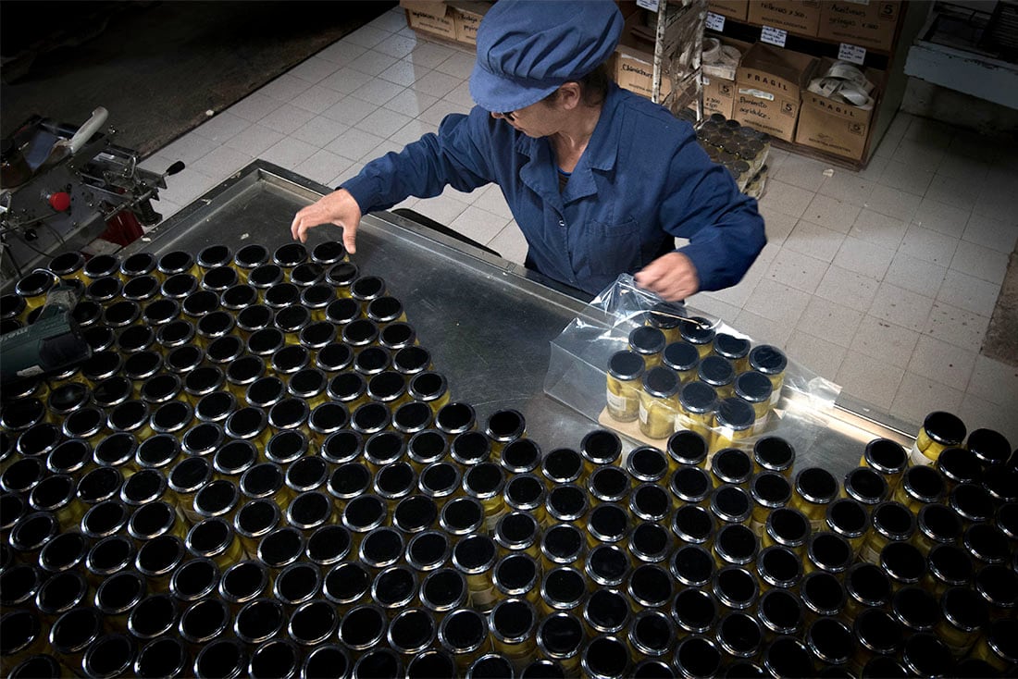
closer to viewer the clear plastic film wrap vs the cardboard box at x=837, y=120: The clear plastic film wrap
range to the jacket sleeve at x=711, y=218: 6.5 ft
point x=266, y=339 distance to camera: 6.1 ft
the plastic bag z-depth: 6.1 ft
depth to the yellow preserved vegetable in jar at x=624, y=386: 5.7 ft
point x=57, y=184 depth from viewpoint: 8.4 ft
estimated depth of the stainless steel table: 6.6 ft
